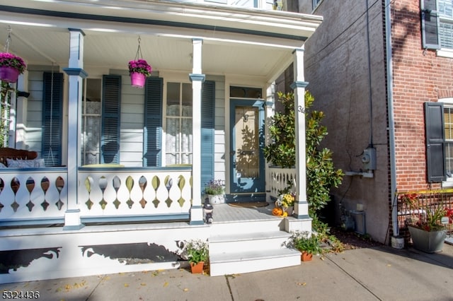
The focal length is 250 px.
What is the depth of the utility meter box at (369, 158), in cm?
427.3
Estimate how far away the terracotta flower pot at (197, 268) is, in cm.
311.9
